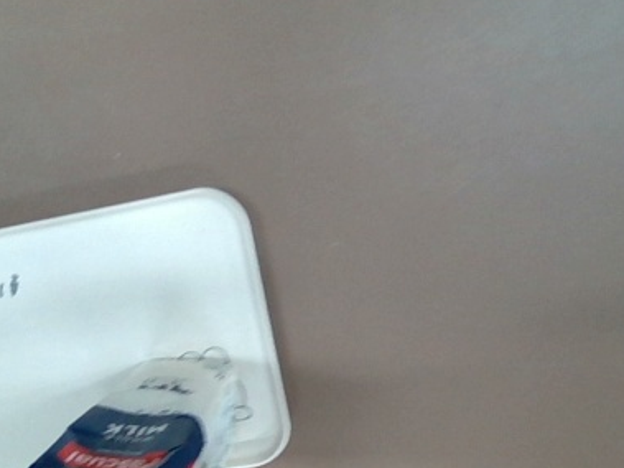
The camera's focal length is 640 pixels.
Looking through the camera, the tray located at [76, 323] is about 47 cm away.
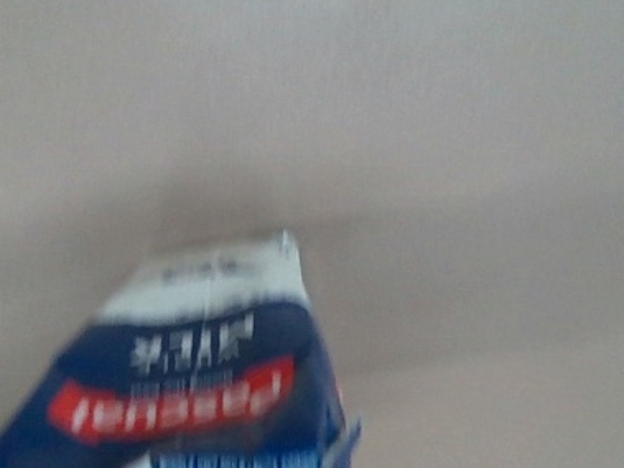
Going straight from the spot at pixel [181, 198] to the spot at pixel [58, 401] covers 15 cm.
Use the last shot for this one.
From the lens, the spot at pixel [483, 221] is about 30 cm away.
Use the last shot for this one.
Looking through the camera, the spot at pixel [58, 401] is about 15 cm away.
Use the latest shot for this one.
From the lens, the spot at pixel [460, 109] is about 29 cm away.
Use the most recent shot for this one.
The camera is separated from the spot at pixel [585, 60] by 29 cm.
